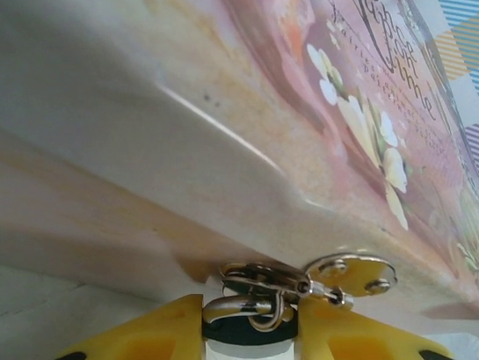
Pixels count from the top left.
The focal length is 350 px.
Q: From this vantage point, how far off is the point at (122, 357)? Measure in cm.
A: About 6.6 cm.
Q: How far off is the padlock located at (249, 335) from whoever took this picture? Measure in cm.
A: Its depth is about 8.3 cm.
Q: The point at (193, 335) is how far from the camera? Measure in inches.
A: Maybe 2.7 in.
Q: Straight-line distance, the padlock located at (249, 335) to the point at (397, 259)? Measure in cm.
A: Straight line: 4.1 cm.
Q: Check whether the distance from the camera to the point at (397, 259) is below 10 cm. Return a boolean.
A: true
